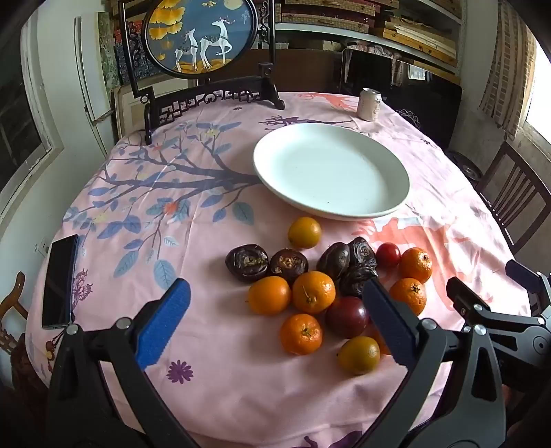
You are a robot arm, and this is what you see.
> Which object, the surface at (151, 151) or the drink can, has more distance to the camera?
drink can
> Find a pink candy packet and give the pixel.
No pink candy packet in view
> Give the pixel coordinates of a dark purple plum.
(346, 316)
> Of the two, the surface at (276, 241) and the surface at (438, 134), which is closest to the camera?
surface at (276, 241)
